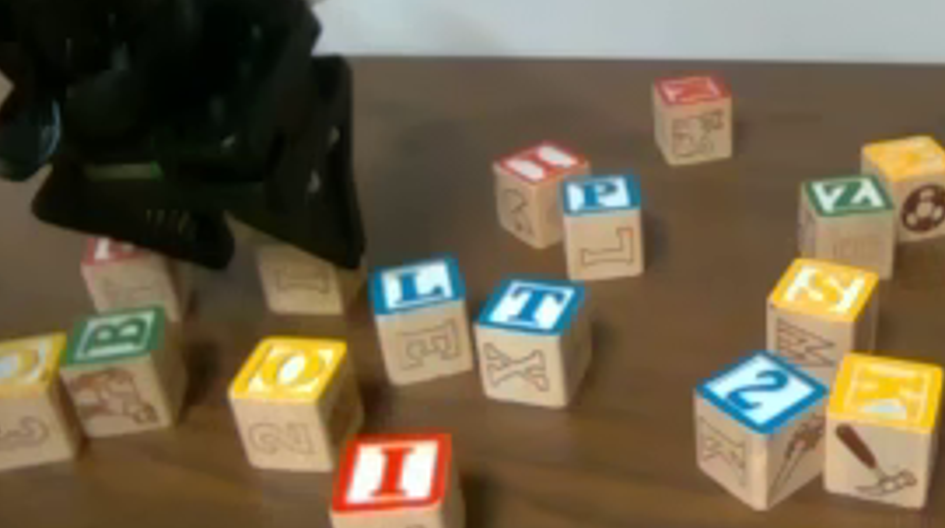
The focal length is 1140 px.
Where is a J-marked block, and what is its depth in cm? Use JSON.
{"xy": [761, 407], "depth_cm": 32.4}
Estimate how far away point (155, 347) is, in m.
0.371
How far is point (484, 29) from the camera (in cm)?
63.2
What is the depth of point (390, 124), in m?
0.572
